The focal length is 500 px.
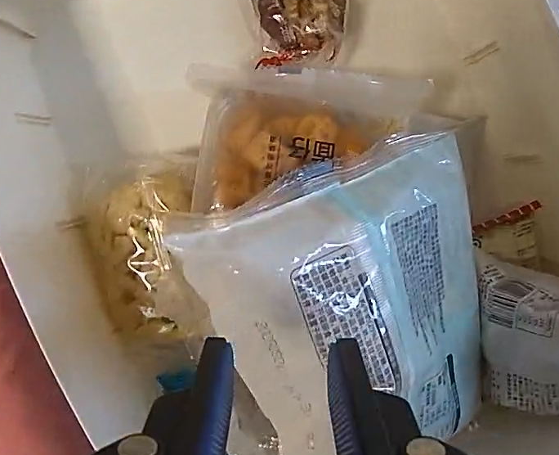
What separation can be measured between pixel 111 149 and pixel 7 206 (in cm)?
8.0

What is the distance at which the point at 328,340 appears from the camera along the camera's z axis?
0.164 meters

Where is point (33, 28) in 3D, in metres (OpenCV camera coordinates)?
(-0.140, -0.114, 0.246)

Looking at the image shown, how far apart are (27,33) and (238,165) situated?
158 millimetres

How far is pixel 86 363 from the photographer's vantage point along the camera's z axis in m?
0.207

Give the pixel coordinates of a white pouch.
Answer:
[546,337]

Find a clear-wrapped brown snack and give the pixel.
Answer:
(298, 6)

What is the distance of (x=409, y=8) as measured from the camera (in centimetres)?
25.4

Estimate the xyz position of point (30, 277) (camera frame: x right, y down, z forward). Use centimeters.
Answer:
(-10.4, 2.1, 19.1)

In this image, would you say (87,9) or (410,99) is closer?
(410,99)

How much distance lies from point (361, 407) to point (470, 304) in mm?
139

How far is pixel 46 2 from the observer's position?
0.238 meters

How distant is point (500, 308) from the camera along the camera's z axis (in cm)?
21.0

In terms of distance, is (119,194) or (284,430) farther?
(119,194)

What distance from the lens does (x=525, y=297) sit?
205 mm

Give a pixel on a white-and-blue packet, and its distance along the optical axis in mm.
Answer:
(358,296), 164 mm

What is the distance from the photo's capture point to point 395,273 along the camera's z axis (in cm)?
17.3

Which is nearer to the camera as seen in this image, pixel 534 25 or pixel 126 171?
pixel 534 25

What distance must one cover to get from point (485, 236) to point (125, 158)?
0.197 m

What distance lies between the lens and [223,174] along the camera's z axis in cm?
20.7

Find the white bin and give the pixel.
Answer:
(15, 67)

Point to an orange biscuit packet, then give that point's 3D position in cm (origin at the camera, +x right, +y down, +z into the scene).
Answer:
(276, 141), at (-0.1, -3.5, 20.5)
